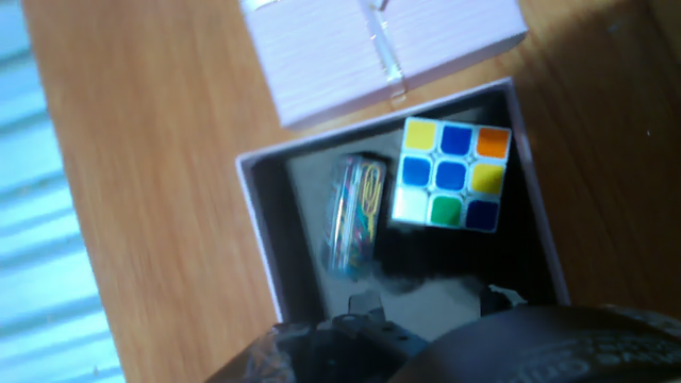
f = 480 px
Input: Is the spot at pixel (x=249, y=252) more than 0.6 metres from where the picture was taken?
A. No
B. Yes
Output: A
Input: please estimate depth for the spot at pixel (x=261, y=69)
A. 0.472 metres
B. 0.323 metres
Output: B
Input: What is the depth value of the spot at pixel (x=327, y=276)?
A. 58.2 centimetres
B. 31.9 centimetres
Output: B
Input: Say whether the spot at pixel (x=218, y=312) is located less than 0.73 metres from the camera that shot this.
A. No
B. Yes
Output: B
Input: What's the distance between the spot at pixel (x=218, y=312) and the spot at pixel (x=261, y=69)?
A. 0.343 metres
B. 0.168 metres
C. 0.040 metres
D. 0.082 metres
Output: B
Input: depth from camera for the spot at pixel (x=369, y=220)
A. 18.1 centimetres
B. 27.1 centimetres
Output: B
